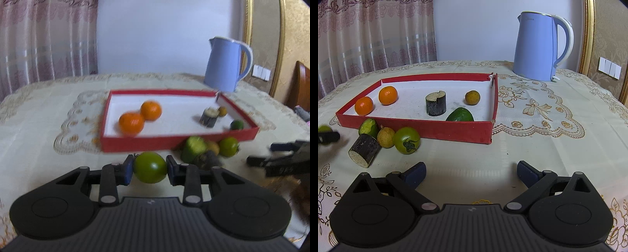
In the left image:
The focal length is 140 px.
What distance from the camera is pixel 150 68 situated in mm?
1169

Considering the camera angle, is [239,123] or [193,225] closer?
[193,225]

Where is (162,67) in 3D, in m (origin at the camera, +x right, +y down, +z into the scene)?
(0.094, -0.465, 1.151)

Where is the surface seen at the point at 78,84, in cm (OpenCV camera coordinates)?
(-27.4, -14.9, 48.5)

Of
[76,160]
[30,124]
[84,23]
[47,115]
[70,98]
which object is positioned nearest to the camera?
[76,160]

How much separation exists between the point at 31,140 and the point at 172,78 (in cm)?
56.9

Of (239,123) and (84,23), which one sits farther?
(84,23)

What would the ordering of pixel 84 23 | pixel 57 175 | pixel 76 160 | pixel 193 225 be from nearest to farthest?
pixel 193 225 < pixel 57 175 < pixel 76 160 < pixel 84 23

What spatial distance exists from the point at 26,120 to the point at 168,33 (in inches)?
43.51

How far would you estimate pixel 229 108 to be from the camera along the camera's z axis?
35.3cm

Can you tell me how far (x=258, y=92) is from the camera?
2.078ft

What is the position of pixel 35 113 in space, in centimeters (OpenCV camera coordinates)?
(-30.2, -2.5, 28.9)

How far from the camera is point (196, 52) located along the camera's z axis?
1.03m

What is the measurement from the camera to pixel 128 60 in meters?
1.16

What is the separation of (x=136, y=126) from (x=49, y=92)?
0.39 meters

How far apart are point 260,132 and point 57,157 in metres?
0.44

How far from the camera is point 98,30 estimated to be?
104.0 centimetres

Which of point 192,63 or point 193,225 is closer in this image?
point 193,225

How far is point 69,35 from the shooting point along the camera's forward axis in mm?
829

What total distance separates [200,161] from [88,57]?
4.316 ft

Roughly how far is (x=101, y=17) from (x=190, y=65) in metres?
0.90

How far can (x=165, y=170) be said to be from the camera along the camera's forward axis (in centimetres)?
13.0

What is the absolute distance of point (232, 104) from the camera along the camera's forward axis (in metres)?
0.34
